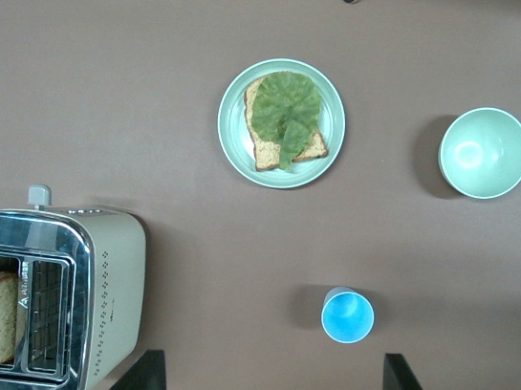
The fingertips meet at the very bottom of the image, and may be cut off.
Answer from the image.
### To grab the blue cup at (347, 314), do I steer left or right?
Right.

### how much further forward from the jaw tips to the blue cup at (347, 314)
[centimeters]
Close to 42.6 cm.

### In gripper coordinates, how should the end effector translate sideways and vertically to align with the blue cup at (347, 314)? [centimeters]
Shift 8.9 cm to the right and 10.7 cm down.

